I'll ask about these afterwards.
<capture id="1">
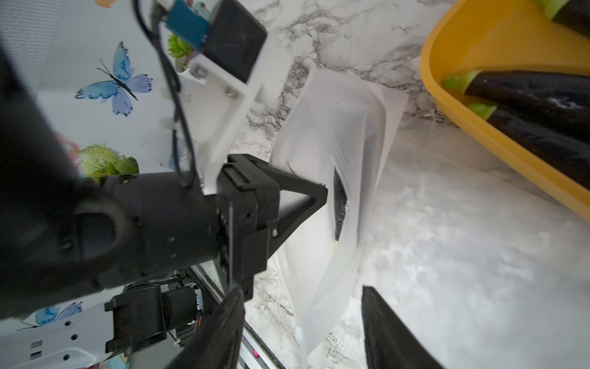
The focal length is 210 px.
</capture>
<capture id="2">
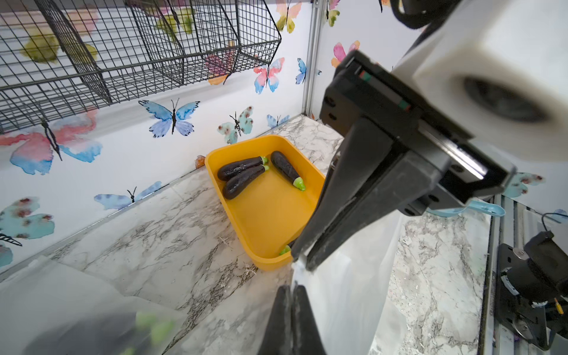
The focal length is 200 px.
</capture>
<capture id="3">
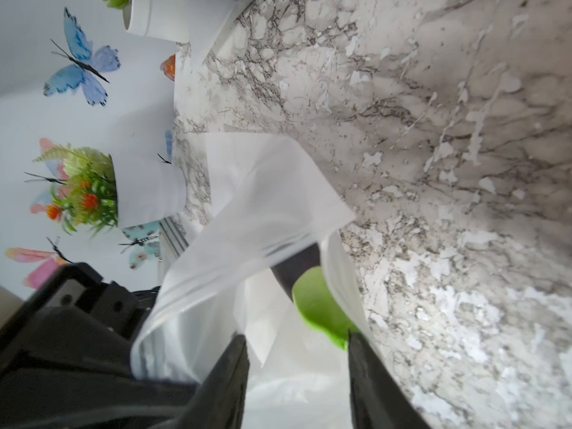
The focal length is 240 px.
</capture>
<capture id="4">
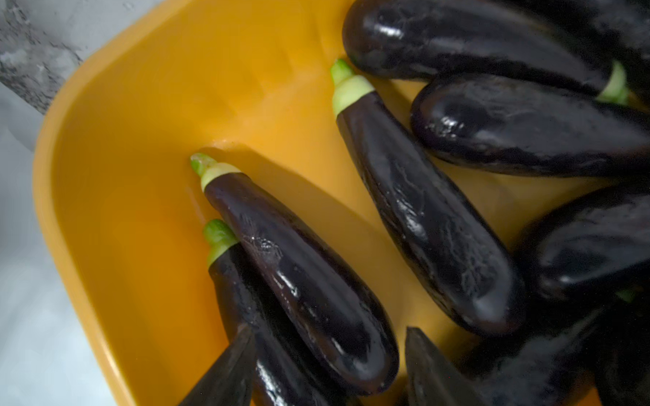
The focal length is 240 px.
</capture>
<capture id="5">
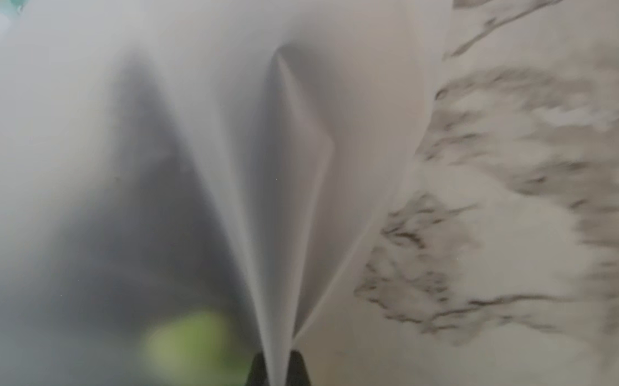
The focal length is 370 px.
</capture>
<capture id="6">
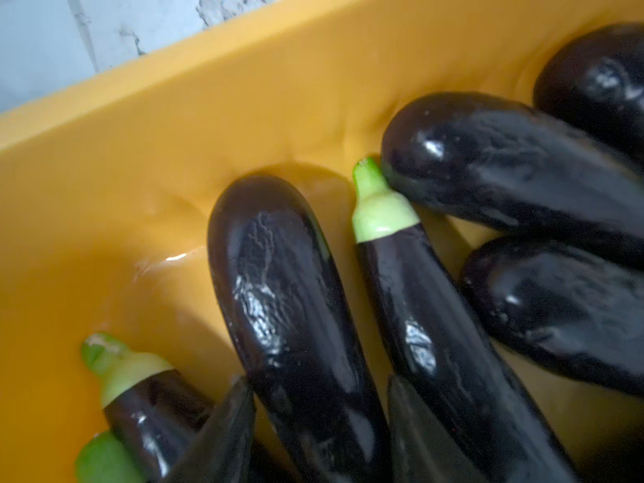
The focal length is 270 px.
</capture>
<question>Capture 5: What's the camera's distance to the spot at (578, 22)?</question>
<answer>The spot at (578, 22) is at a depth of 0.139 m.</answer>
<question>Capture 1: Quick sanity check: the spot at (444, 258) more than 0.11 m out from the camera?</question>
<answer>Yes</answer>
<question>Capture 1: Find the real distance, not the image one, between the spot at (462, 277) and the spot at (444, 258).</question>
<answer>As the crow flies, the spot at (462, 277) to the spot at (444, 258) is 0.021 m.</answer>
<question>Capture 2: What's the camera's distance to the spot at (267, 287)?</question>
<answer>The camera sees the spot at (267, 287) at a depth of 0.385 m.</answer>
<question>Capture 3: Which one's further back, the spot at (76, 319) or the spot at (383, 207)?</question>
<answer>Measured from the camera, the farther of the spot at (76, 319) and the spot at (383, 207) is the spot at (383, 207).</answer>
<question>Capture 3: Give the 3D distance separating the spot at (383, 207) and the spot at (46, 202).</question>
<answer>The Euclidean distance from the spot at (383, 207) to the spot at (46, 202) measures 0.640 m.</answer>
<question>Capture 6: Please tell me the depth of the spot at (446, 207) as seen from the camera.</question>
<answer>The spot at (446, 207) sits 0.105 m from the camera.</answer>
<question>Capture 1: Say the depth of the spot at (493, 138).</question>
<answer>Seen from the camera, the spot at (493, 138) lies at a depth of 0.161 m.</answer>
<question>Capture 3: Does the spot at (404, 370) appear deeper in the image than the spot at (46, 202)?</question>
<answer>No</answer>
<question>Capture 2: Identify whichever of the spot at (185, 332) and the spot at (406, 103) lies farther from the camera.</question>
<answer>Given the spot at (185, 332) and the spot at (406, 103), the farther one from the lens is the spot at (185, 332).</answer>
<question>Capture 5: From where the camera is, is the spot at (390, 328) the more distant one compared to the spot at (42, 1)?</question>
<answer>No</answer>
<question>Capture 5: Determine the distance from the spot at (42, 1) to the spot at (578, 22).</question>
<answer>The estimated distance from the spot at (578, 22) to the spot at (42, 1) is 0.307 m.</answer>
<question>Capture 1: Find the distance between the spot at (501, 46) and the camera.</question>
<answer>The photo places the spot at (501, 46) at a depth of 0.219 m.</answer>
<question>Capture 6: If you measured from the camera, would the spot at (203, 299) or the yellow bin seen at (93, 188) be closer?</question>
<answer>Between the spot at (203, 299) and the yellow bin seen at (93, 188), the one closer to the camera is the yellow bin seen at (93, 188).</answer>
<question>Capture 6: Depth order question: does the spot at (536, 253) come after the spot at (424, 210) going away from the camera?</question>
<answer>No</answer>
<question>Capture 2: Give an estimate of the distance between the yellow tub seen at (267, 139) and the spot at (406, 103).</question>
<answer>The segment joining the yellow tub seen at (267, 139) and the spot at (406, 103) has a length of 0.529 m.</answer>
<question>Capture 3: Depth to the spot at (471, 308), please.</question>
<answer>The estimated depth of the spot at (471, 308) from the camera is 0.140 m.</answer>
